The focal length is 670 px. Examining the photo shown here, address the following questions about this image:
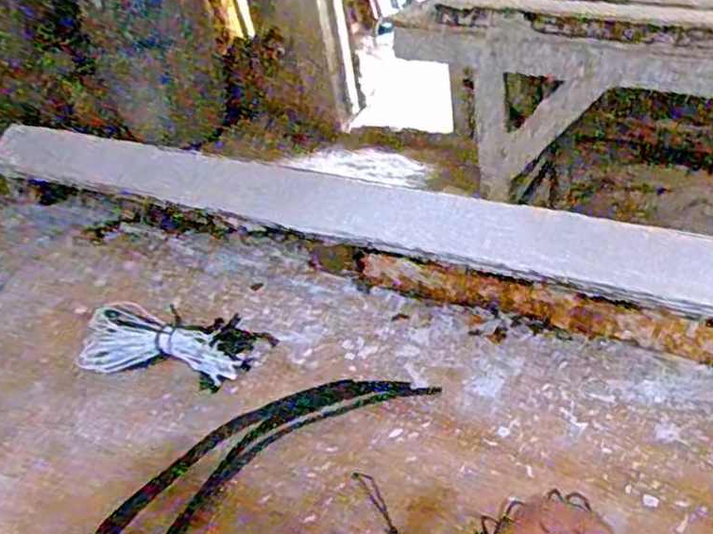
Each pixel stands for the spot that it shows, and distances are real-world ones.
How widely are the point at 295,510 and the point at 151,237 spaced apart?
0.449 metres

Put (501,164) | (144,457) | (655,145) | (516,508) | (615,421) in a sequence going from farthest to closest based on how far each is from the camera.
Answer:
(501,164)
(655,145)
(144,457)
(615,421)
(516,508)

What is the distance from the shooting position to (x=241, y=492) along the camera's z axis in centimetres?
50.7

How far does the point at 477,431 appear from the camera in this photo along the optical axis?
0.522 m

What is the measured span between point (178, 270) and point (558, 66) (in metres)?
1.027

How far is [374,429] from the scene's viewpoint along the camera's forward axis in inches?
21.16

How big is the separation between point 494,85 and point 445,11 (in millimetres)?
196

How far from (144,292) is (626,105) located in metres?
1.143

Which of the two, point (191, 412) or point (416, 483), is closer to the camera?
point (416, 483)

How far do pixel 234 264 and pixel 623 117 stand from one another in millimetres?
1049

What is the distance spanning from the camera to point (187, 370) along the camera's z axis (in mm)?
610

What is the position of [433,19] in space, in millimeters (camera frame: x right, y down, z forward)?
(185, -567, 1538)

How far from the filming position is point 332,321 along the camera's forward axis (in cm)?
66.6

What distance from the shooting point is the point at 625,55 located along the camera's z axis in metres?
1.363

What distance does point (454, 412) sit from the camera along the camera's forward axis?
542 mm

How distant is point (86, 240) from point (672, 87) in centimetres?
116.3

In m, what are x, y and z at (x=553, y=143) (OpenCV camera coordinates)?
(0.476, -0.296, 1.554)

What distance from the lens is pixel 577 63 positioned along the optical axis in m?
1.434

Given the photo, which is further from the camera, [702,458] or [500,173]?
[500,173]

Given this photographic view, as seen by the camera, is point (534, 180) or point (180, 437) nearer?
point (180, 437)

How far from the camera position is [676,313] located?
526 mm

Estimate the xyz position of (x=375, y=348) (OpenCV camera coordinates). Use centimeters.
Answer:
(2.0, 7.6, 62.2)

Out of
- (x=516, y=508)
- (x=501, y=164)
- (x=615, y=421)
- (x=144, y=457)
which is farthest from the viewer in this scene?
(x=501, y=164)
